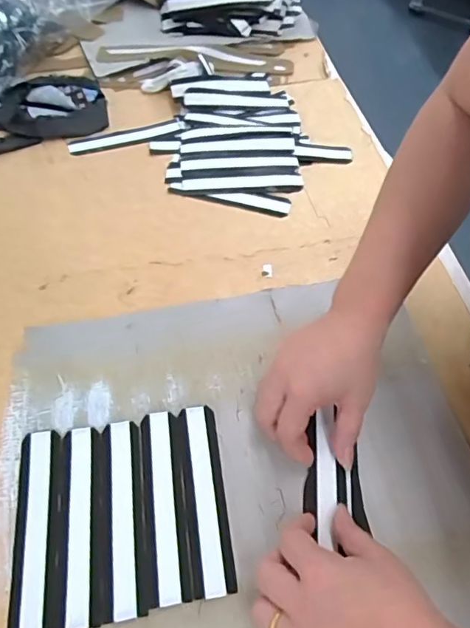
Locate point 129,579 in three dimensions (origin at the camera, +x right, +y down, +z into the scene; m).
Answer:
(-0.075, 0.190, 0.374)

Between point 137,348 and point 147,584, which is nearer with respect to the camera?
point 147,584

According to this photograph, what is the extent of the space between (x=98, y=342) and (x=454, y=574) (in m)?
0.346

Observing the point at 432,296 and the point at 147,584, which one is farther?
the point at 432,296

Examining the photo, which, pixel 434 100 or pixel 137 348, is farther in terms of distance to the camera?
pixel 137 348

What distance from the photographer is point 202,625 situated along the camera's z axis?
0.358m

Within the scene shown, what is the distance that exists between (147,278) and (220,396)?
14.8 centimetres

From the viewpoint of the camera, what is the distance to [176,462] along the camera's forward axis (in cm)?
42.0

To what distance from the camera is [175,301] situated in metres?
0.495

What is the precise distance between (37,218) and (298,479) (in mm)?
377

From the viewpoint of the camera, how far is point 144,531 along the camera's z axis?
0.393 meters

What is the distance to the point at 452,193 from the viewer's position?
1.161ft

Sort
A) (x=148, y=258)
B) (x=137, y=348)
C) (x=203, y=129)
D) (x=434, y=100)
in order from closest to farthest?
(x=434, y=100)
(x=137, y=348)
(x=148, y=258)
(x=203, y=129)

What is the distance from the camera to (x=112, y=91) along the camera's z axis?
675 mm

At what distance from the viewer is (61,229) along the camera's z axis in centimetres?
53.6

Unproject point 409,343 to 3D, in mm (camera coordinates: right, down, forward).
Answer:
(169, 27, 473)

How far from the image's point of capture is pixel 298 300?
489 mm

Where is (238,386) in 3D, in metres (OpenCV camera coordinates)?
(0.004, 0.063, 0.451)

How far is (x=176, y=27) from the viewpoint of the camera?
74.8cm

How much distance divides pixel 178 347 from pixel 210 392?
0.053m

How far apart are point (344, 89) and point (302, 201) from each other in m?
0.235

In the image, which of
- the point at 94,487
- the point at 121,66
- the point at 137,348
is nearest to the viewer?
the point at 94,487

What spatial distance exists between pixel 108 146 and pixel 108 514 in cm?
43.0
